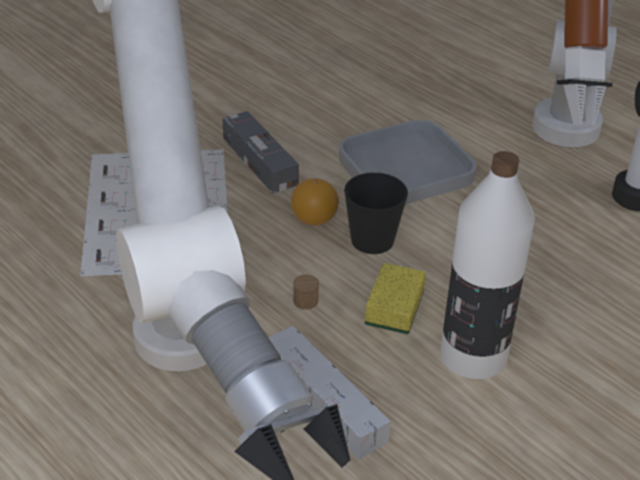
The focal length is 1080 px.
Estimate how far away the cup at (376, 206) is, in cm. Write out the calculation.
Real span ≈ 11.8 cm
Opposite edges: (376, 172), (376, 253)
Apparent span = 253 - 172 = 81 px
Distance from the camera = focal length × real span / apparent span = 1080 × 11.8 / 81 = 157.3 cm
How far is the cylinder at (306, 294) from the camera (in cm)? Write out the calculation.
Real span ≈ 4.7 cm
Opposite edges: (306, 274), (306, 309)
Apparent span = 309 - 274 = 35 px
Distance from the camera = focal length × real span / apparent span = 1080 × 4.7 / 35 = 145.0 cm
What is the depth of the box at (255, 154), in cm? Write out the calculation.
Real span ≈ 5.7 cm
Opposite edges: (246, 163), (273, 139)
Apparent span = √((273 - 246)² + (163 - 139)²) = 36 px
Distance from the camera = focal length × real span / apparent span = 1080 × 5.7 / 36 = 171.0 cm
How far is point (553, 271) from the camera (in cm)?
154.6
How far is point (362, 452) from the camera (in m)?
1.269
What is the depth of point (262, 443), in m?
0.916
